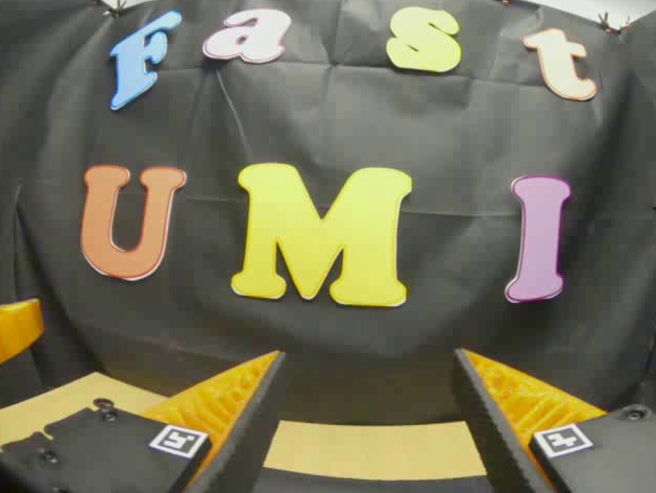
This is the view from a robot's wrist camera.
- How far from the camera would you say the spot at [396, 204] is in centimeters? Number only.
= 69.1
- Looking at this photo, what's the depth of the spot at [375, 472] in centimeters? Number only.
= 47.6
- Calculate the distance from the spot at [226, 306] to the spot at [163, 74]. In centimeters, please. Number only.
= 71.0
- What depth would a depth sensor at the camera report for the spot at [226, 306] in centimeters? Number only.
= 71.6
